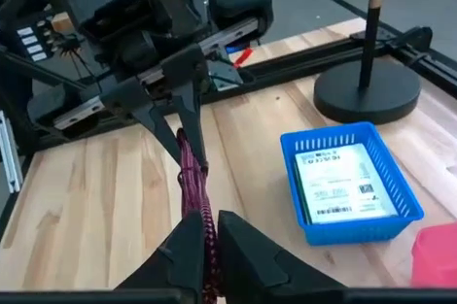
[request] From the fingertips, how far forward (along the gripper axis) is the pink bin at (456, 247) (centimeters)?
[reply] ~14.8 centimetres.
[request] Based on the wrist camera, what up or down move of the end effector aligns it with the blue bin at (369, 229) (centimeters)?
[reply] Down 11.1 centimetres.
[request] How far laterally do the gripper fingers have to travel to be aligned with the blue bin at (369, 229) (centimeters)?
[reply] Right 17.6 centimetres.
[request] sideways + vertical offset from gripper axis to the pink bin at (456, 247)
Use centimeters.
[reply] Right 23.5 centimetres / down 10.8 centimetres.
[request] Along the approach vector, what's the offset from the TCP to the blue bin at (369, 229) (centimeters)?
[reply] ~18.5 centimetres.
